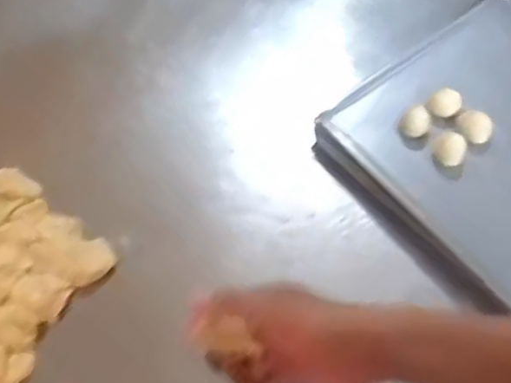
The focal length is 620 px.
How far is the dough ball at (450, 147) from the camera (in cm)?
71.0
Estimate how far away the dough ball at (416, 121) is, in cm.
73.1
